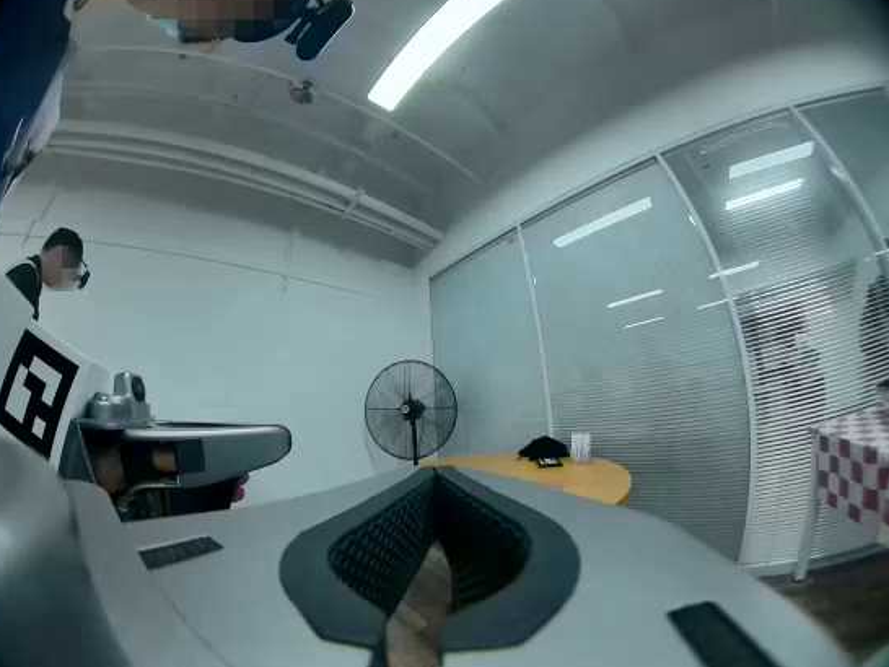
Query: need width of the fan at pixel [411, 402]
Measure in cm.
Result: Approximately 73.1 cm.
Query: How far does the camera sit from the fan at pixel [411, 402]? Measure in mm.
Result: Approximately 1788 mm.
